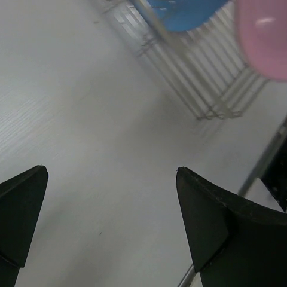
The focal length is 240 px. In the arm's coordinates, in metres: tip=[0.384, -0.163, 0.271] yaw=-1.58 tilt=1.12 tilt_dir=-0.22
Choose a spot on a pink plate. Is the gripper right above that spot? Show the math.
Pink plate: at (278, 42)
Where the gripper would land: (54, 184)
Offset right in the image ≈ 0.177 m
Offset up in the image ≈ 0.136 m
Image right, in the arm's axes = (cos(yaw), sin(yaw)) = (cos(-1.58), sin(-1.58)) = (-0.009, -1.000)
Image up, in the arm's axes = (-sin(yaw), cos(yaw)) = (1.000, -0.009)
Move = offset right · image right + offset up · image up = 0.177 · (-0.009, -1.000) + 0.136 · (1.000, -0.009) = (0.134, -0.178) m
New position = tip + move = (0.384, -0.163) + (0.134, -0.178) = (0.518, -0.341) m
Distance to move = √(0.134² + (-0.178)²) = 0.223 m
Lined up (within 0.02 m)? 0.223 ≥ 0.02, so no
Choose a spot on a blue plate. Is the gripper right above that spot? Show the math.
Blue plate: at (183, 12)
Where the gripper would land: (54, 184)
Offset right in the image ≈ 0.220 m
Offset up in the image ≈ 0.337 m
Image right, in the arm's axes = (cos(yaw), sin(yaw)) = (cos(-1.58), sin(-1.58)) = (-0.009, -1.000)
Image up, in the arm's axes = (-sin(yaw), cos(yaw)) = (1.000, -0.009)
Move = offset right · image right + offset up · image up = 0.220 · (-0.009, -1.000) + 0.337 · (1.000, -0.009) = (0.335, -0.223) m
New position = tip + move = (0.384, -0.163) + (0.335, -0.223) = (0.719, -0.386) m
Distance to move = √(0.335² + (-0.223)²) = 0.402 m
Lined up (within 0.02 m)? 0.402 ≥ 0.02, so no
